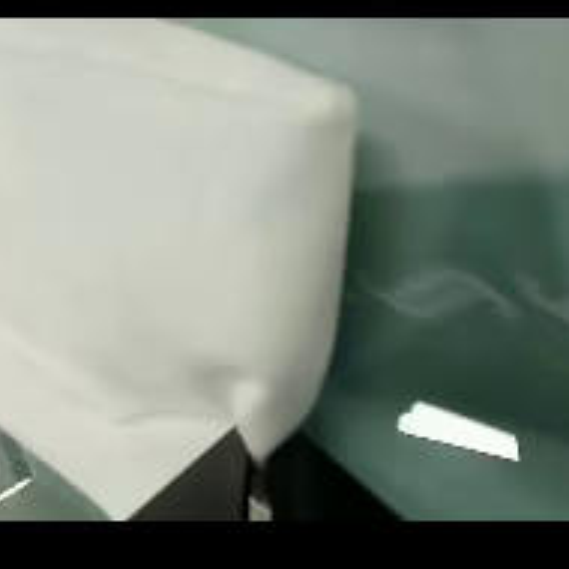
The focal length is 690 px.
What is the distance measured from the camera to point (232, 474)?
0.151m

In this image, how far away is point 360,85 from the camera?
0.438 feet

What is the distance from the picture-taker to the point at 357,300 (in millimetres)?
157

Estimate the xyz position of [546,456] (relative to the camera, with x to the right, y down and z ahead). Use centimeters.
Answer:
(5.3, 3.5, 14.1)

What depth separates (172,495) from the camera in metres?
0.137

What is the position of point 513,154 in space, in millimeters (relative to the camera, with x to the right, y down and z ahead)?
(39, -22, 118)

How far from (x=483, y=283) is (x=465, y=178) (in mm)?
21

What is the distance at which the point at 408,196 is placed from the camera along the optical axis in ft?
0.449

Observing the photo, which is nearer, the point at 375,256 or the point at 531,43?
the point at 531,43

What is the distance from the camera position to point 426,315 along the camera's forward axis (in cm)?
14.6

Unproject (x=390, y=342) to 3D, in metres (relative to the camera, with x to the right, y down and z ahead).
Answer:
(0.024, 0.013, 0.156)

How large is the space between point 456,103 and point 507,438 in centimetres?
7.0

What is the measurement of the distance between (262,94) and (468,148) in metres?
0.048

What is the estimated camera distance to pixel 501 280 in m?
0.131

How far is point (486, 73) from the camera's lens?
0.116 meters

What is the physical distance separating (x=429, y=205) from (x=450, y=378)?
4.0cm

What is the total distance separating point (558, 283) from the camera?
12.3 centimetres

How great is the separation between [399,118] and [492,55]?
0.022 metres

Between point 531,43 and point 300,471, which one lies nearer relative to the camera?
point 531,43

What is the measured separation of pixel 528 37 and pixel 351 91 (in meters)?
0.036
